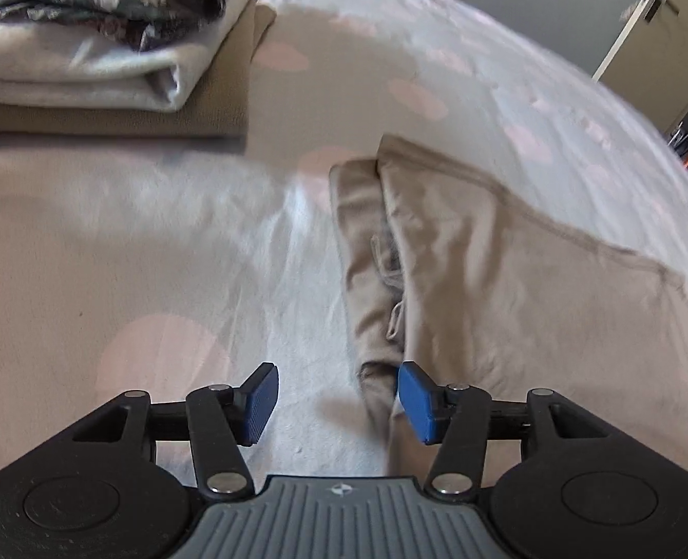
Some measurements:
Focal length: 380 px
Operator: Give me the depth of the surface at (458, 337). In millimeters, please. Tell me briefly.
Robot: About 216 millimetres.
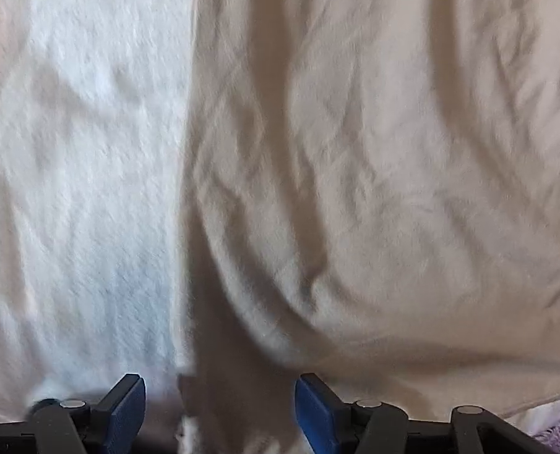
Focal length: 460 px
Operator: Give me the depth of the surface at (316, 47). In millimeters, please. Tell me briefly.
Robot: About 163 millimetres.
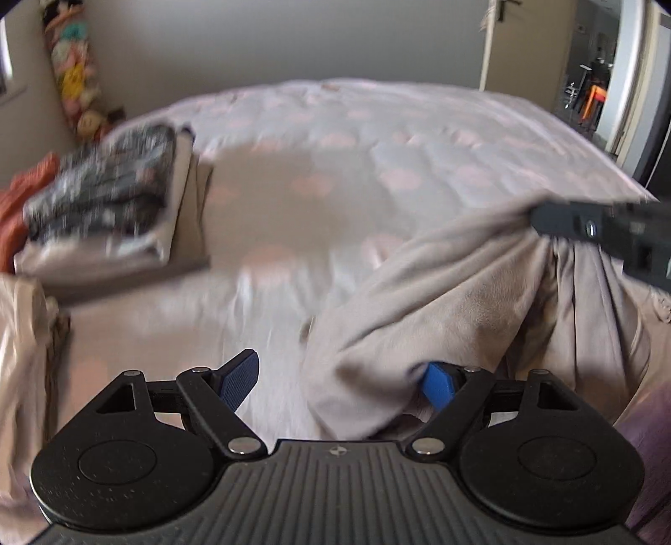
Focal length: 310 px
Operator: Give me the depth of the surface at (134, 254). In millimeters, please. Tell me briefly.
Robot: About 289 millimetres.
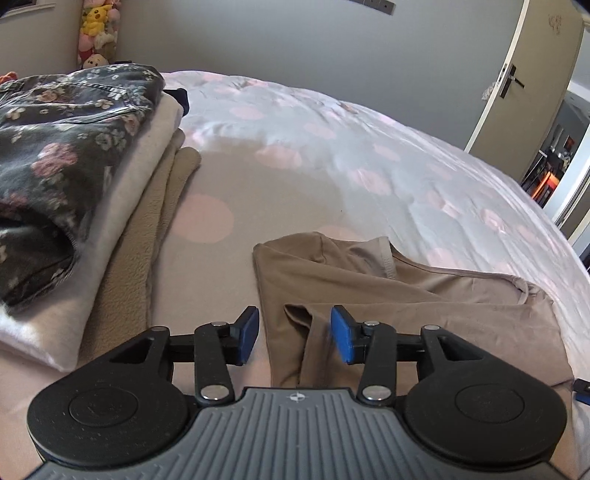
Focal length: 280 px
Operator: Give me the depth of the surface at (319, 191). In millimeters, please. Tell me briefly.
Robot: About 352 millimetres.
